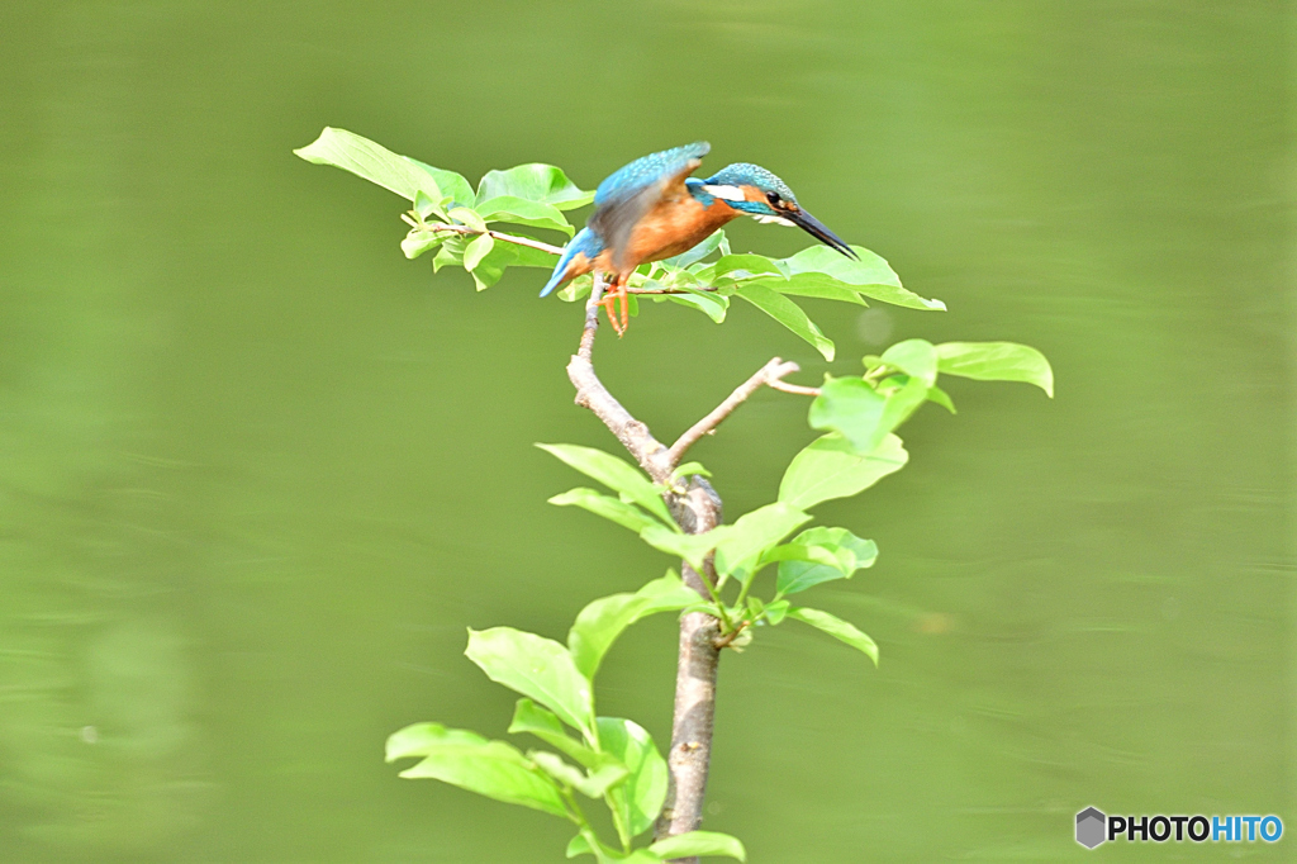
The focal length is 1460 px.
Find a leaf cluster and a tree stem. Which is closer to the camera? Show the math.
Leaf cluster: at (565, 734), depth ≈ 59.4 cm
Tree stem: at (697, 523), depth ≈ 65.6 cm
Depths: 59.4 < 65.6
Answer: leaf cluster
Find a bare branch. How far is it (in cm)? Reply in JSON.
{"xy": [609, 403], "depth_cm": 69.8}
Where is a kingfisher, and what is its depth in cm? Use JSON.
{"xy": [673, 217], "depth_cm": 70.1}
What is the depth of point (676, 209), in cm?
70.0
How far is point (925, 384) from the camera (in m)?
0.563
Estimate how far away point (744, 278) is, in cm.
71.5
